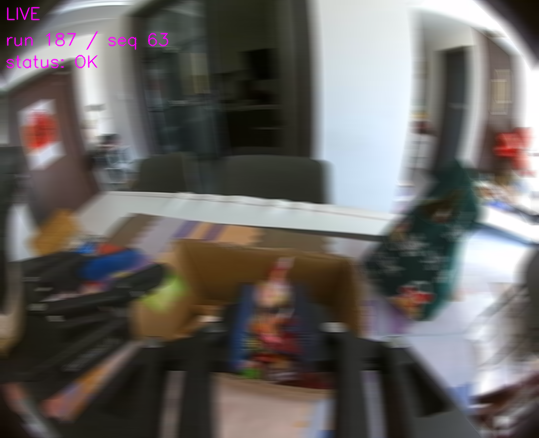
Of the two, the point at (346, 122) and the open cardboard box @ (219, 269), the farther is the point at (346, 122).
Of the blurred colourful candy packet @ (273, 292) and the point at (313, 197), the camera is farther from the point at (313, 197).
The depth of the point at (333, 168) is 124.4 centimetres.
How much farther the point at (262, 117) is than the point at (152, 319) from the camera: 268.8 centimetres.
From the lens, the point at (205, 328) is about 7.3 centimetres away.
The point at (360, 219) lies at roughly 52.4 centimetres from the camera.
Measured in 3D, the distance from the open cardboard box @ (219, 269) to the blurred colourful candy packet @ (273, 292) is 18.1 centimetres.
